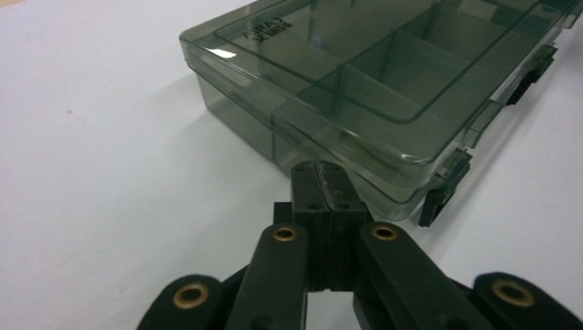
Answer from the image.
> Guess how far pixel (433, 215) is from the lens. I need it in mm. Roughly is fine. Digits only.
132
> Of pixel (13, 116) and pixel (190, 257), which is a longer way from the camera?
pixel (13, 116)
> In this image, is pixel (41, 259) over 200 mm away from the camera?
no
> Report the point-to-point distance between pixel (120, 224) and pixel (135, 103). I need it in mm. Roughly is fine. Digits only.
84
